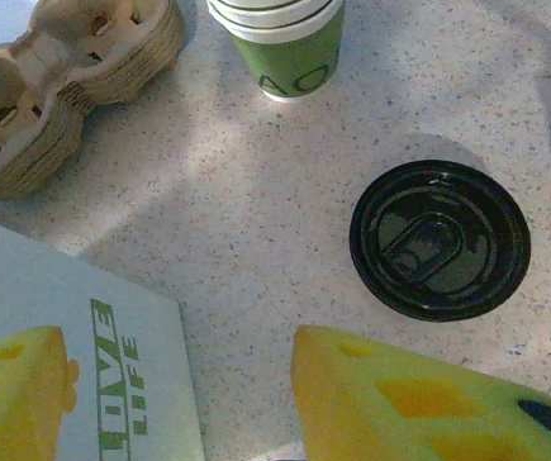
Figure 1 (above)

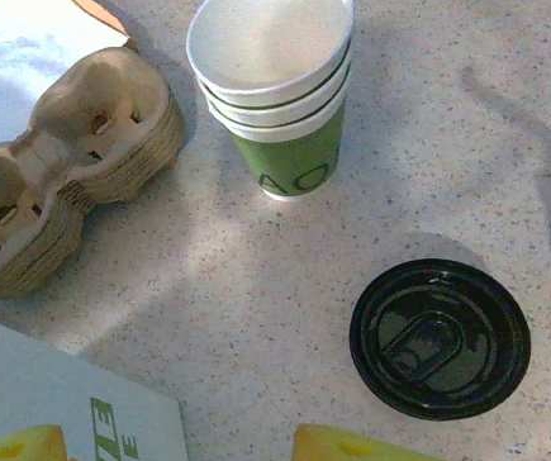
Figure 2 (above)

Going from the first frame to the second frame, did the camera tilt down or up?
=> up
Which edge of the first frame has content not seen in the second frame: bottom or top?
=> bottom
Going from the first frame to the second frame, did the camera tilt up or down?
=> up
